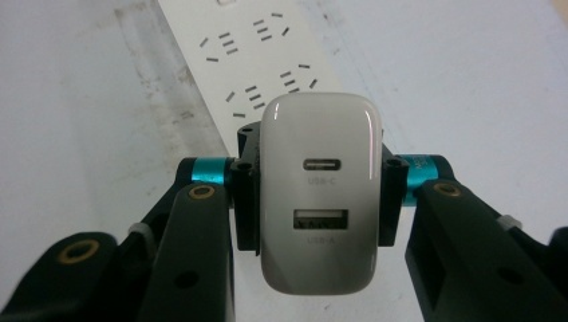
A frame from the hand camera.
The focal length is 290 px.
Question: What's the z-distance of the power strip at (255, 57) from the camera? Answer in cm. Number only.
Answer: 19.3

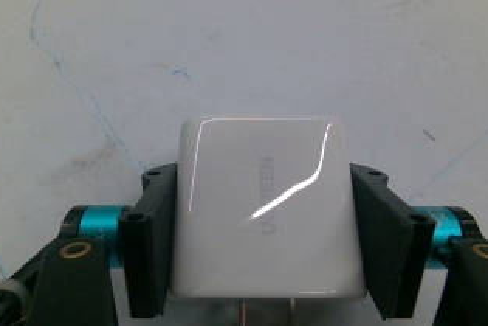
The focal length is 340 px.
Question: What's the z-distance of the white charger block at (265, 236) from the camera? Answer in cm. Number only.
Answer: 8.4

